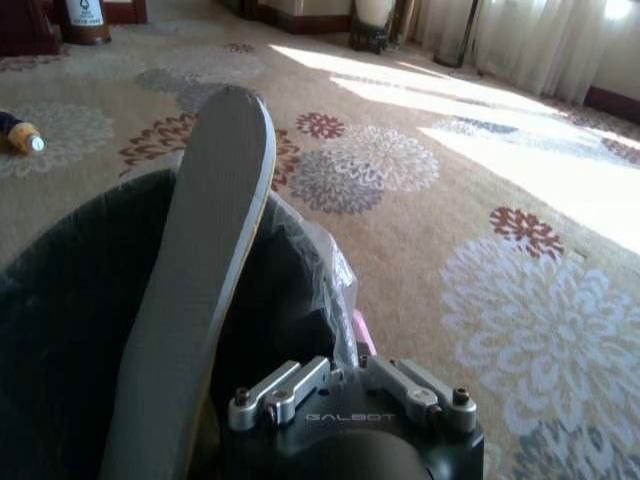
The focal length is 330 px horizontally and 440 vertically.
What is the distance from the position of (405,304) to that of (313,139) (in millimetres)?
700

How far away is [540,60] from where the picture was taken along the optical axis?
2.036m

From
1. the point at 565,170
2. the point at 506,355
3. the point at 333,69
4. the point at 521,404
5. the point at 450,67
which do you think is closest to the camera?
the point at 521,404

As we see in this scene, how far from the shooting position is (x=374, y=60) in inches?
87.95

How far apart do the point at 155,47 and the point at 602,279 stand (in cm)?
216.2

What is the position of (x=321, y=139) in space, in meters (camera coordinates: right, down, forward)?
(-0.011, -0.316, 1.272)

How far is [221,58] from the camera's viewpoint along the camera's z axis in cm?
183.8

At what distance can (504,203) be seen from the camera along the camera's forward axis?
109.9 centimetres

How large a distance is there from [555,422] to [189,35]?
2343mm

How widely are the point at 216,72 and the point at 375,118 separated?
83.6 cm

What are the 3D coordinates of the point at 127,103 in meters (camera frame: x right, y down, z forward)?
(-0.779, -0.429, 1.281)

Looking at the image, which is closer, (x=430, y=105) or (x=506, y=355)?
(x=506, y=355)

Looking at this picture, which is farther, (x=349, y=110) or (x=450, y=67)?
(x=450, y=67)

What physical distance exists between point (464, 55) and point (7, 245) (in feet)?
8.692

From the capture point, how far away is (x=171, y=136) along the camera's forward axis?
45.15 inches

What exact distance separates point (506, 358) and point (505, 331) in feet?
0.212

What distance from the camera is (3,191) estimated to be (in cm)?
83.8

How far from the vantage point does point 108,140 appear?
1.070 metres

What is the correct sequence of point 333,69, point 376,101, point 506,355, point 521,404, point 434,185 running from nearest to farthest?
point 521,404, point 506,355, point 434,185, point 376,101, point 333,69

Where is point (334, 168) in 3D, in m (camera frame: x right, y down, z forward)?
(0.035, -0.206, 1.134)

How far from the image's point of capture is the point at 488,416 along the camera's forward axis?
58.4 centimetres

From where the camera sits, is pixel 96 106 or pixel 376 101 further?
pixel 376 101

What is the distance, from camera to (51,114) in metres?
1.142
